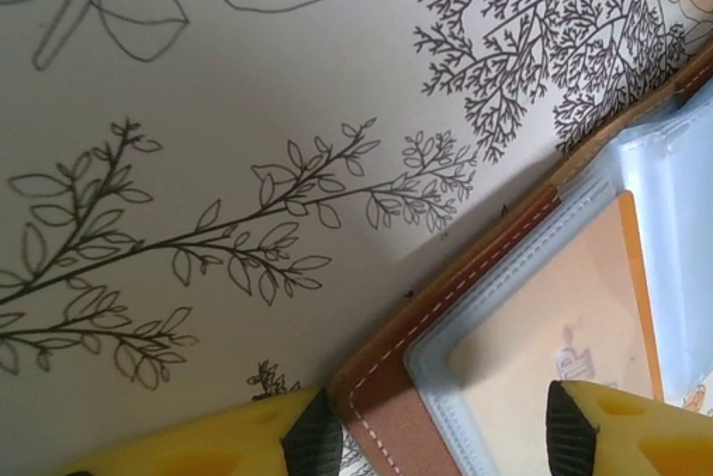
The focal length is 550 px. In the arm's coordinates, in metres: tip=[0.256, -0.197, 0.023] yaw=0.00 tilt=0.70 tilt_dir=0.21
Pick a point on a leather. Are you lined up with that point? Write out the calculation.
Leather: pixel (374, 397)
Going straight down, the gripper lands at: (421, 390)
Gap right in the image ≈ -0.009 m
Gap up in the image ≈ 0.002 m
Image right, in the arm's axes = (cos(yaw), sin(yaw)) = (cos(0.00), sin(0.00)) = (1.000, 0.000)
Image up, in the arm's axes = (-sin(yaw), cos(yaw)) = (0.000, 1.000)
Move = gap right · image right + gap up · image up = -0.009 · (1.000, 0.000) + 0.002 · (0.000, 1.000) = (-0.009, 0.002) m
Goal = tip + move = (0.256, -0.197) + (-0.009, 0.002) = (0.247, -0.195) m
Length of the move = √((-0.009)² + 0.002²) = 0.009 m
Lined up (within 0.02 m)? 0.009 < 0.02, so yes
